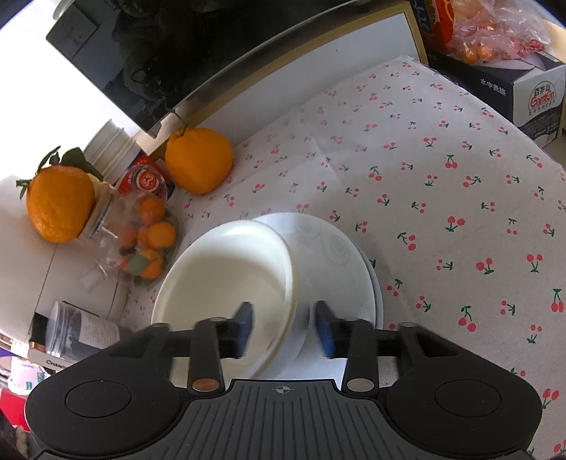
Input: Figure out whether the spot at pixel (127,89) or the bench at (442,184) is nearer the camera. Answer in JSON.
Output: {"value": "bench at (442,184)"}
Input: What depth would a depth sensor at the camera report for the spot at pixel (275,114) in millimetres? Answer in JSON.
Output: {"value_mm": 386}
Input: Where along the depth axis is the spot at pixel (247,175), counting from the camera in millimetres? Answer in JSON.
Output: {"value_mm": 340}
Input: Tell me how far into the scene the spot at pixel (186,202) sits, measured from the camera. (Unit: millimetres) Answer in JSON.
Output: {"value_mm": 377}
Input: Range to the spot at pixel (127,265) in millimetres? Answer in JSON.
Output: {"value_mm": 304}
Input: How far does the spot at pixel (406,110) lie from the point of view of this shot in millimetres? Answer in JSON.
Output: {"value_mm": 254}
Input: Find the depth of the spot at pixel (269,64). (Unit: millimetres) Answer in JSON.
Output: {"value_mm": 327}
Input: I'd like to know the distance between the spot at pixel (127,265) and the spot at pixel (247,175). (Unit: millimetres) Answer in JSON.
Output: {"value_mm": 201}
